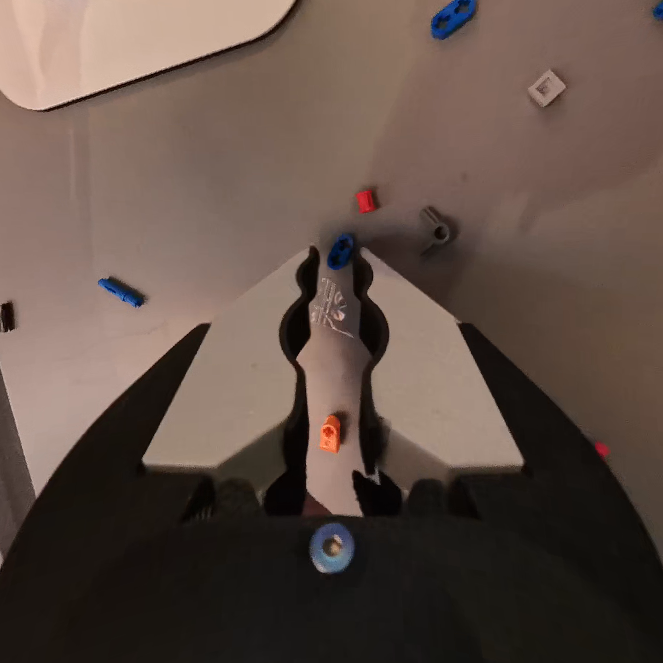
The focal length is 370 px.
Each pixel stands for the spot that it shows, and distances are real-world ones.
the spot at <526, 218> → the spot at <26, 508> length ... 32.9 cm
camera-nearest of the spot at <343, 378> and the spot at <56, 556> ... The spot at <56, 556>
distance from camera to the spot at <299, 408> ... 7.5 cm
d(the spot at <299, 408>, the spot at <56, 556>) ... 4.1 cm
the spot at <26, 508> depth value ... 25.3 cm
